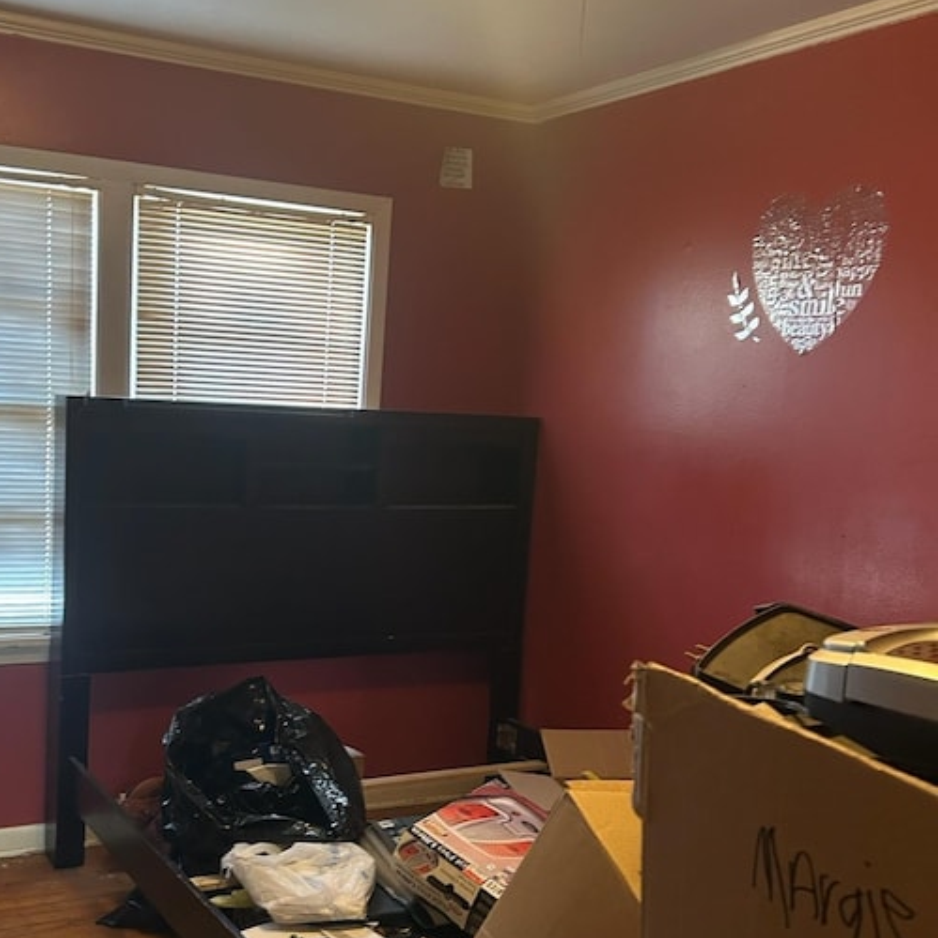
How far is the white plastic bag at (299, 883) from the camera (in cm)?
268.4
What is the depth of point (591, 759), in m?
2.961
